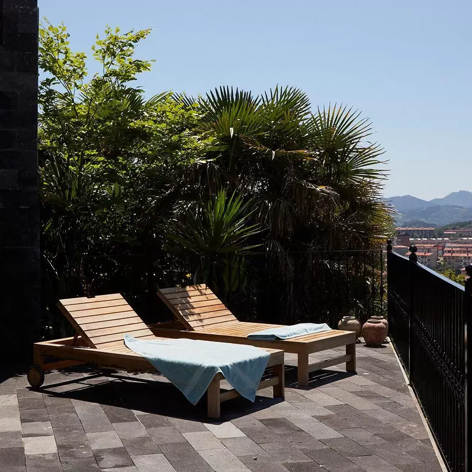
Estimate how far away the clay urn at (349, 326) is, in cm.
911.7
